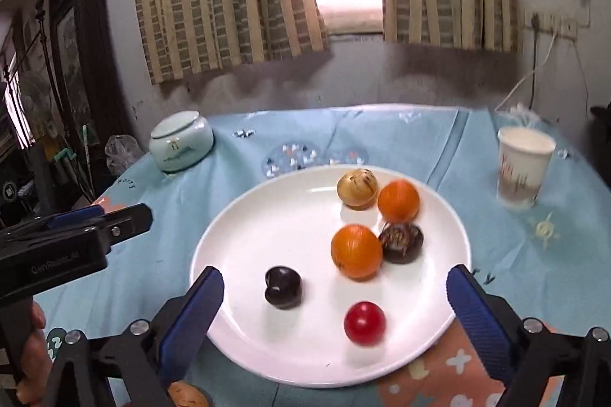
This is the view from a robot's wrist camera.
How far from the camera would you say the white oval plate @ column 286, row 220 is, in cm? 31.4 centimetres
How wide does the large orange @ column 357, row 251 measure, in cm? 4.1 centimetres
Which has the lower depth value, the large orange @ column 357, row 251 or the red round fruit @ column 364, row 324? The red round fruit
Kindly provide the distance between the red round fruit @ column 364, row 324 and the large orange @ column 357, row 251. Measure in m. 0.062 metres
